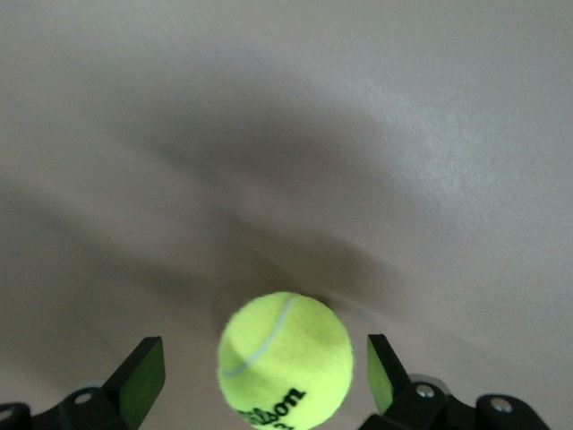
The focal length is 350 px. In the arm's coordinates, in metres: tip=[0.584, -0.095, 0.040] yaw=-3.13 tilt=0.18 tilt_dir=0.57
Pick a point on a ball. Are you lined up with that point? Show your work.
Ball: pixel (286, 359)
Where the gripper would land: (265, 342)
Error right in the picture: about 0.011 m
Error up in the picture: about -0.003 m
Picture right, in the arm's axes = (cos(yaw), sin(yaw)) = (cos(-3.13), sin(-3.13)) = (-1.000, -0.012)
Picture up, in the arm's axes = (-sin(yaw), cos(yaw)) = (0.012, -1.000)
Move = error right * picture right + error up * picture up = 0.011 * (-1.000, -0.012) + (-0.003) * (0.012, -1.000) = (-0.011, 0.003) m
New position = tip + move = (0.584, -0.095) + (-0.011, 0.003) = (0.573, -0.092) m
Length of the move = sqrt((-0.011)^2 + 0.003^2) = 0.011 m
Lined up (within 0.02 m)? 0.011 < 0.02, so yes
